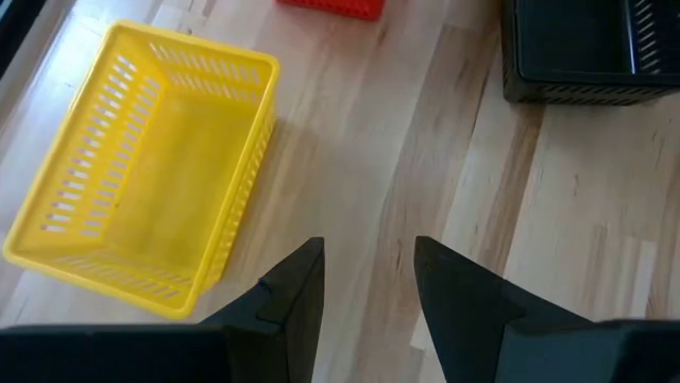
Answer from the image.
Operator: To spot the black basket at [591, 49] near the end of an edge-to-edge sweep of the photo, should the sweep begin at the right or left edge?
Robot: left
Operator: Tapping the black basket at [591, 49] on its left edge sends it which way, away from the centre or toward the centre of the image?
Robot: away from the centre
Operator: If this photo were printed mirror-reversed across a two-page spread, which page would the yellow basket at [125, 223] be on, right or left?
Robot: right
